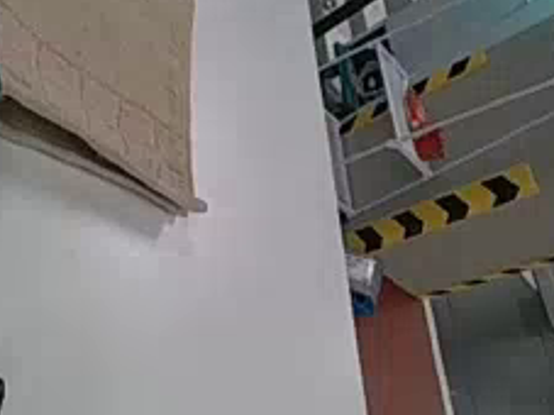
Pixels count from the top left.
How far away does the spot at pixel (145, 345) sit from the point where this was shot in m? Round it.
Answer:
0.3 m
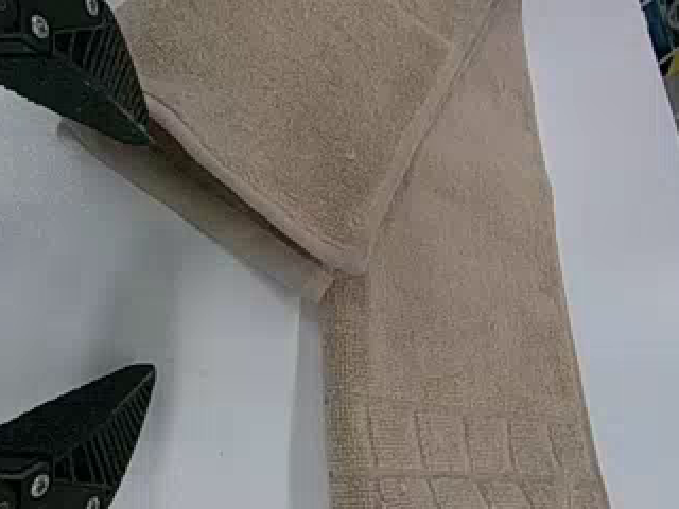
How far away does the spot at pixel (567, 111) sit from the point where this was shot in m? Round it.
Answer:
0.4 m
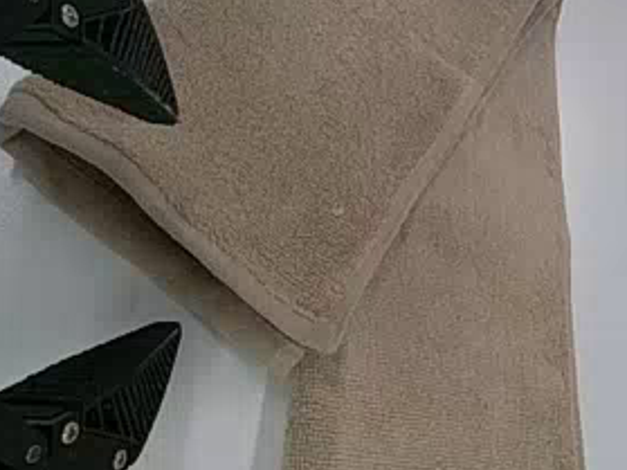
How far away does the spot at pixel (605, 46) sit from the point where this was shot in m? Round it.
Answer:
0.4 m
